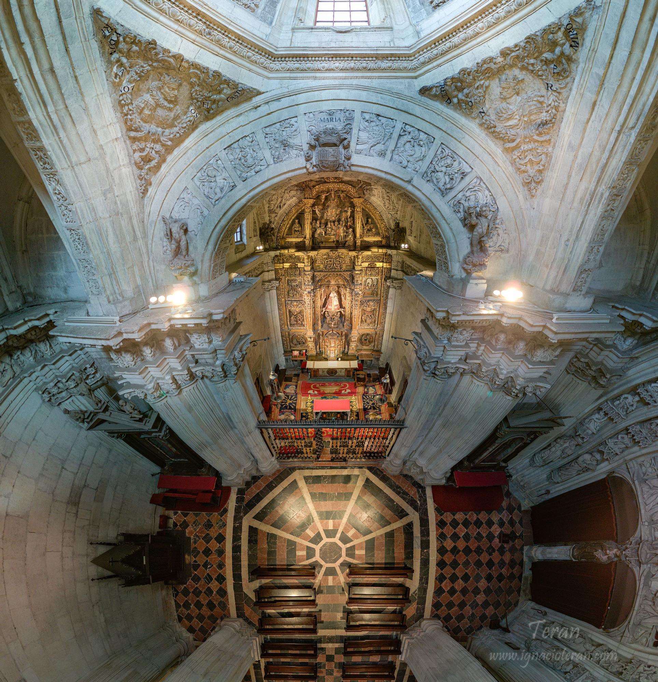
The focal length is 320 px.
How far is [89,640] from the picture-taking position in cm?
635

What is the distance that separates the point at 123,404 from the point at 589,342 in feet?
29.6

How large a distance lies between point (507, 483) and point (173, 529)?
30.9 ft

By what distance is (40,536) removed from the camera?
19.3 ft

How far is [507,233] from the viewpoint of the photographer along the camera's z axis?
5.82m

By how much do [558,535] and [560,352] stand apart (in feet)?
16.6

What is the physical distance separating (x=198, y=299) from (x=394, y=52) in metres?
5.43

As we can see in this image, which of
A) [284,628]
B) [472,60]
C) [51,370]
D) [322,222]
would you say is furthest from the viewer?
[322,222]

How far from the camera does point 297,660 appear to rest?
8195 millimetres

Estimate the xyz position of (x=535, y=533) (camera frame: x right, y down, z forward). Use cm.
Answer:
(551, 514, 866)

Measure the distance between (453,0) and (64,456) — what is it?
10.5m

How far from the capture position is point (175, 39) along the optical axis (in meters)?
4.73

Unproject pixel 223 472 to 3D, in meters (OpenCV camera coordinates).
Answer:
(-2.84, 3.52, 8.67)

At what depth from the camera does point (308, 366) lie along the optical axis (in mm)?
13250

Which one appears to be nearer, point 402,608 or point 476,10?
point 476,10

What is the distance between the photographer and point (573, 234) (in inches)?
198

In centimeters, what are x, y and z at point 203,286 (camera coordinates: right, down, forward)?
(-246, -107, 634)

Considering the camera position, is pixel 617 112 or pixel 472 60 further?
pixel 472 60

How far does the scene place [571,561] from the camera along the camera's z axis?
726 centimetres

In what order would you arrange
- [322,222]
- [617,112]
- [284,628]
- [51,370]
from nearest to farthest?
[617,112] → [51,370] → [284,628] → [322,222]

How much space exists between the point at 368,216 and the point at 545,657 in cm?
1306

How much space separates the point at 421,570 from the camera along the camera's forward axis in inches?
342

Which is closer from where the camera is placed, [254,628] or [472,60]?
[472,60]
